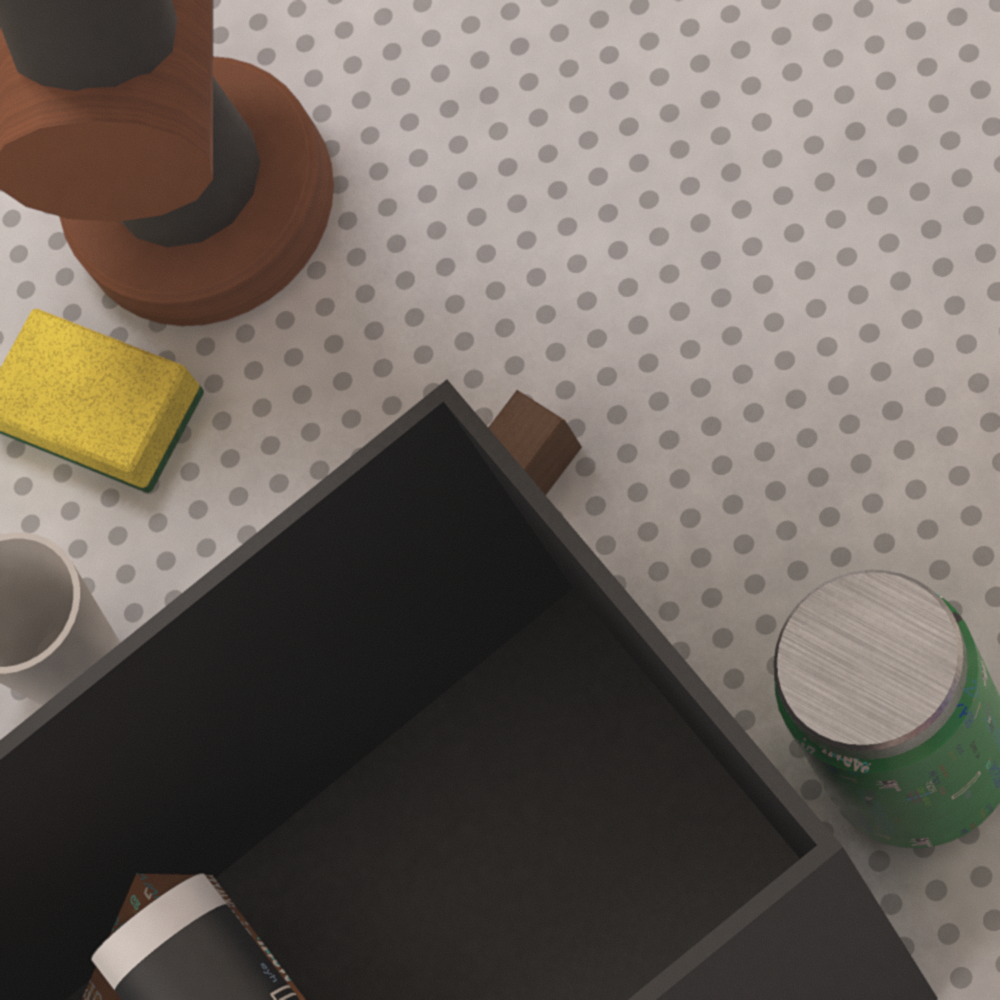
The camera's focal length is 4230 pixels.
### How far does the camera sit from the cup at pixel (43, 616) in m?
About 1.94 metres from the camera.

### Could you work out the distance between the cup at pixel (43, 616) and the jar at pixel (891, 707) in m?
That's roughly 0.44 metres.

### i need the depth for the block at pixel (536, 439)
[m]
Its depth is about 1.89 metres.

### Which object, the sponge at pixel (94, 400) or the jar at pixel (891, 707), has more distance to the camera?
I'd go with the sponge.

### How long would a straight line from the sponge at pixel (94, 400) to the block at pixel (536, 439) be in m?
Approximately 0.22 metres.

### For this image, is the spot at (871, 173) less than 0.91 metres away from the camera? Write 1 for yes and 0 for no.
0

### For this image, determine the depth of the spot at (45, 975). [m]
The camera is 1.85 metres from the spot at (45, 975).

